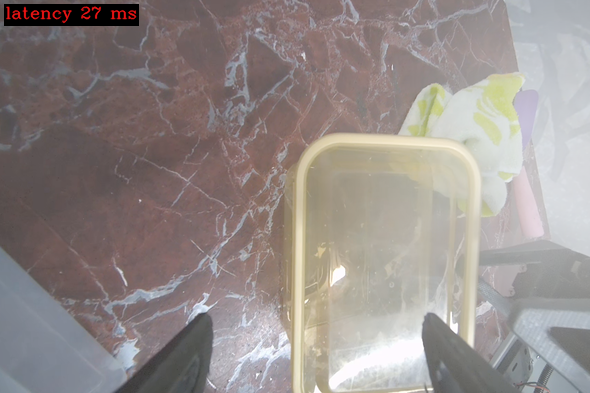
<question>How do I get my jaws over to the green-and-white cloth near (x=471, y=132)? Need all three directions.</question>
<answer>Move 13.4 centimeters to the right, 4.1 centimeters up and 14.4 centimeters forward.</answer>
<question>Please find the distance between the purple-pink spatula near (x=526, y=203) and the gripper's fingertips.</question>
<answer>Something like 39.2 centimeters.</answer>
